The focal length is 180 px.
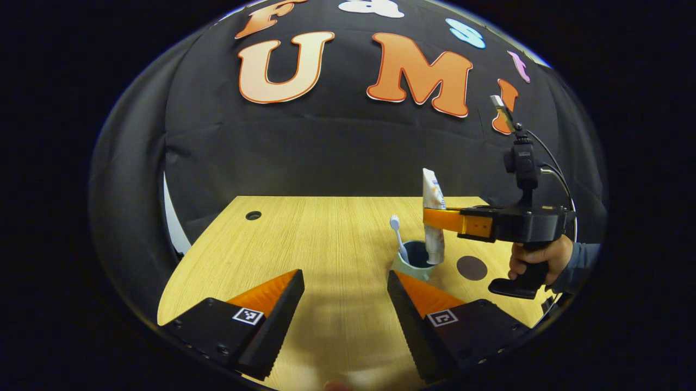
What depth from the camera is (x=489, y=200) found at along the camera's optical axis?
0.706 meters

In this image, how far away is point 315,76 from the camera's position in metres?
0.362

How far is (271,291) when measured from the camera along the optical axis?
0.099 meters

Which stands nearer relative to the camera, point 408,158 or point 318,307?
point 318,307

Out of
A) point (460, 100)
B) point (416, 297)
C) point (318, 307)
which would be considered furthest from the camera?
point (460, 100)

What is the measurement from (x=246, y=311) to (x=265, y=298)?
2.6 cm

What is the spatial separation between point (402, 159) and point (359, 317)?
0.534 m

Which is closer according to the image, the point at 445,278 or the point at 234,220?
the point at 445,278

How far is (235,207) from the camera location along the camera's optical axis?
0.515m

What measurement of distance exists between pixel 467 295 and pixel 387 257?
0.227m

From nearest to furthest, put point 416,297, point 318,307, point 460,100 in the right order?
point 416,297 → point 318,307 → point 460,100

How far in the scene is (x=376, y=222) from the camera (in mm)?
509

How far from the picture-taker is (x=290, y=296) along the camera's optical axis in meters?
0.103

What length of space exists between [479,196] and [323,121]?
0.836 meters

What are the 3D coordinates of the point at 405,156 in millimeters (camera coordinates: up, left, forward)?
(164, -198, 554)

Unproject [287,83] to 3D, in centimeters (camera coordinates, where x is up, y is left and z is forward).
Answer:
(36.9, 16.8, 36.4)

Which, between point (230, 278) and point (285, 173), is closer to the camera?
point (230, 278)

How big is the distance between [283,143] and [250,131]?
0.394 ft

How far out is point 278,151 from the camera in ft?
1.655

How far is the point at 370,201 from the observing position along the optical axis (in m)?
0.618

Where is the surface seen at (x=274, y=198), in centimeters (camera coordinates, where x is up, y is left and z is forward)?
(0.2, 26.2, 58.7)

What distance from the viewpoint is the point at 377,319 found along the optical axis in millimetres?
228

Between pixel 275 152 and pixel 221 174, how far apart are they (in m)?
0.253
